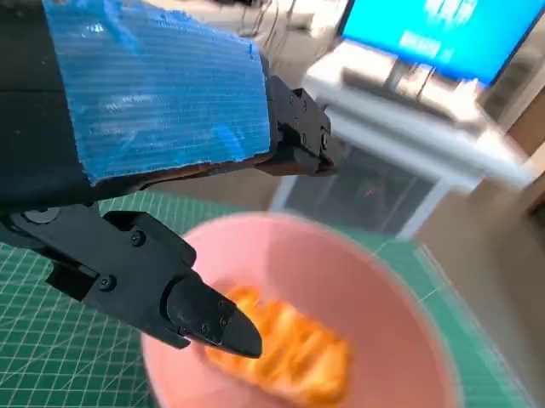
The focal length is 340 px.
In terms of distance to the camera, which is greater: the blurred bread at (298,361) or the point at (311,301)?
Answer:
point at (311,301)
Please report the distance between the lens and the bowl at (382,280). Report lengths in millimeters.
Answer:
260
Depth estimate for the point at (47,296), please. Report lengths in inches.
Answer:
10.1
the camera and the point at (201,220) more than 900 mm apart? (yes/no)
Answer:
no
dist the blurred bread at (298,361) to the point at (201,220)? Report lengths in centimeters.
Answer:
21.3
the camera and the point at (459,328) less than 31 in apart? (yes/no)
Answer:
yes
